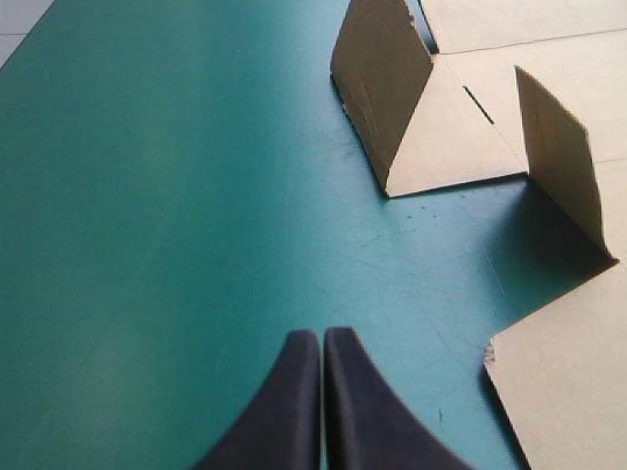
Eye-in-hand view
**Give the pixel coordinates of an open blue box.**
This image doesn't seem to have an open blue box in it.

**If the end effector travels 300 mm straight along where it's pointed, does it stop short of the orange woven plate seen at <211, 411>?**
The camera can't see the orange woven plate from here.

